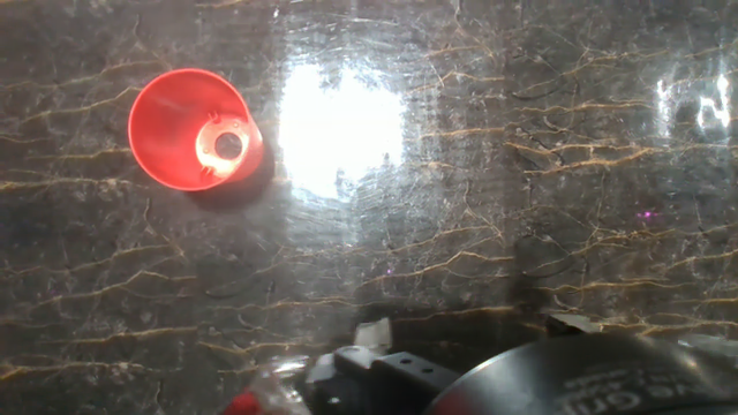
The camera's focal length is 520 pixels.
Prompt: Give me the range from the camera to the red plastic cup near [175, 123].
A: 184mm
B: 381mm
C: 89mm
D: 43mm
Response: B

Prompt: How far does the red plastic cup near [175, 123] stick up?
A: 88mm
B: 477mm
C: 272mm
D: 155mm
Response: A

